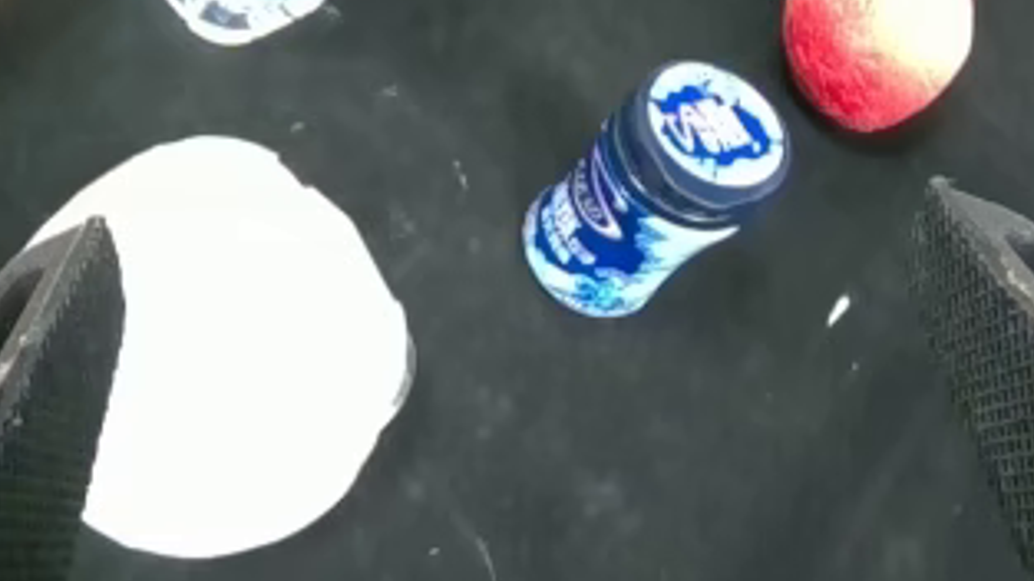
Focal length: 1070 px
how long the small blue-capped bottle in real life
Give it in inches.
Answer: 3.4
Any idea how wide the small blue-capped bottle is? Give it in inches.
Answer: 1.7
